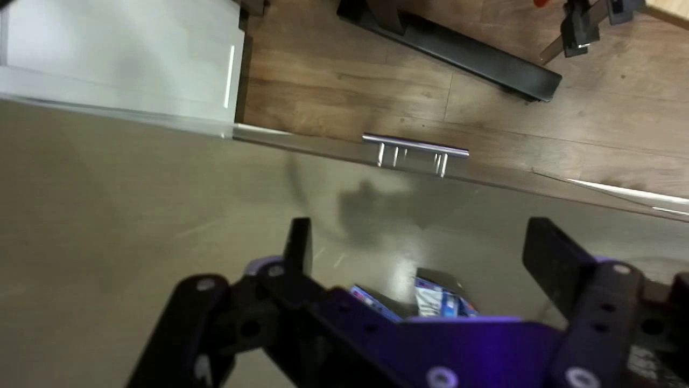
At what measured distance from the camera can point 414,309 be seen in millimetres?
367

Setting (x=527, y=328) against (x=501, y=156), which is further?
(x=501, y=156)

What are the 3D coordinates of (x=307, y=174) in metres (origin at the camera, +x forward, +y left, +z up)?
(0.373, 0.037, 0.020)

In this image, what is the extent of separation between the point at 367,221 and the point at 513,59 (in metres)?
0.860

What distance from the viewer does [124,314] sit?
1.429 feet

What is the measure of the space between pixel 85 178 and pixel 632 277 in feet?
1.574

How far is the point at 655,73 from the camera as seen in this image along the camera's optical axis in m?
1.040

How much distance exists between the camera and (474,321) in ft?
0.319

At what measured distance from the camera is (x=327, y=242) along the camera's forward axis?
0.377m

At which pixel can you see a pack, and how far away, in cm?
(442,299), 34.1 cm

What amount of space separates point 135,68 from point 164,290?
550 millimetres

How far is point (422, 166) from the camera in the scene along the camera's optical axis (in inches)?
17.37

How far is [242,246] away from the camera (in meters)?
0.396

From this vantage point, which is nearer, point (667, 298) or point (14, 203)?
point (667, 298)

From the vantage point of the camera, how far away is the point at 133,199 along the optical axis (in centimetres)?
41.6

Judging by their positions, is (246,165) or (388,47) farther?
(388,47)

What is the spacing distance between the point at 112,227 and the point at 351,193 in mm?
266

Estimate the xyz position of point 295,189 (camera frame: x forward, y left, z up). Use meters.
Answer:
(0.377, 0.049, 0.006)
